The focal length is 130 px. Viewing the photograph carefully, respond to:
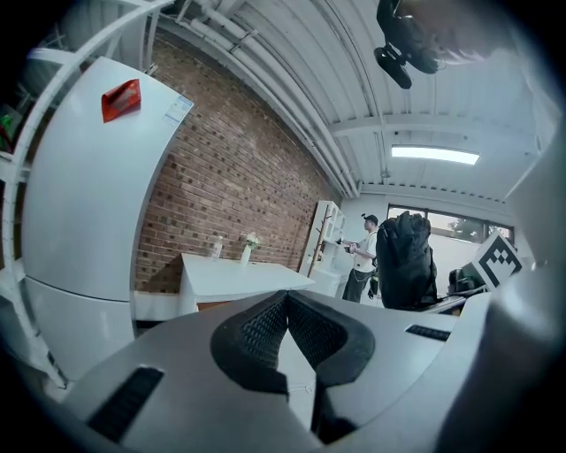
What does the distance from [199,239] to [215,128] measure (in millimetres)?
958

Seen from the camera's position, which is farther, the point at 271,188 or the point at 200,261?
the point at 271,188

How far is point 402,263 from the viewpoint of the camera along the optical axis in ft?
0.447

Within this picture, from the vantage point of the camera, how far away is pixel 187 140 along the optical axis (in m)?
0.790

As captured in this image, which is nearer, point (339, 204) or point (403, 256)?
point (403, 256)

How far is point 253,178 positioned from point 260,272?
93.2 cm

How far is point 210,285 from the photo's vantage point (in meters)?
0.643

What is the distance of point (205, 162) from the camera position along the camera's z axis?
94.3cm

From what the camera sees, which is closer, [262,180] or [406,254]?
[406,254]

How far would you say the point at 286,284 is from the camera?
1074 millimetres

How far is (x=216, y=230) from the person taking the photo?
1.118 m

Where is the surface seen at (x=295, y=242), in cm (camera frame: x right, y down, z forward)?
(19.2, 27.8, 204.1)

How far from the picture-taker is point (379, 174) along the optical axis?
2.308 m

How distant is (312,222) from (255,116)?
1.793 m

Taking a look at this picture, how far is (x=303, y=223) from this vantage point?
6.940 ft

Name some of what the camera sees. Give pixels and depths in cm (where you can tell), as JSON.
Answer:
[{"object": "umbrella", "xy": [404, 261], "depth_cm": 13.5}, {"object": "grey refrigerator", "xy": [80, 204]}]

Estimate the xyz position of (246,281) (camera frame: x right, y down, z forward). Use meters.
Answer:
(-0.258, 0.398, 0.873)

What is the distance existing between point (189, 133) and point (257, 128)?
699mm
